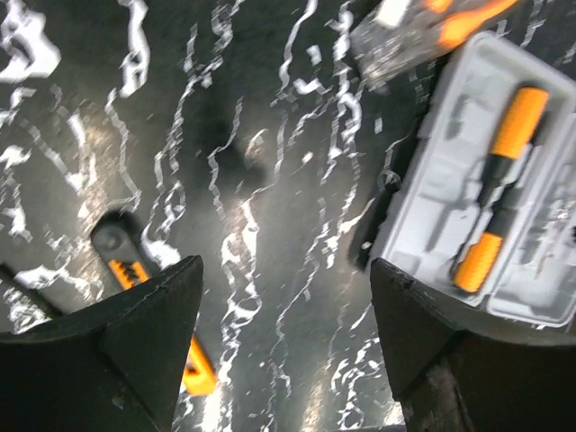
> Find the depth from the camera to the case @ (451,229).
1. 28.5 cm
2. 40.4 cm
1. 28.5 cm
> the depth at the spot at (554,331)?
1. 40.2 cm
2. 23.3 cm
1. 40.2 cm
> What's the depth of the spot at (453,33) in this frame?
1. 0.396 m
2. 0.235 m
2. 0.235 m
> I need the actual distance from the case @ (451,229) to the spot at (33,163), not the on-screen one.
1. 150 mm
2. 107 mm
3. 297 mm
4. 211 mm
3. 297 mm
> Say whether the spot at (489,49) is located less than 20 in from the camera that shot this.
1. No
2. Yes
2. Yes
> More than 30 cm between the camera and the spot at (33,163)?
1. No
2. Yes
1. No
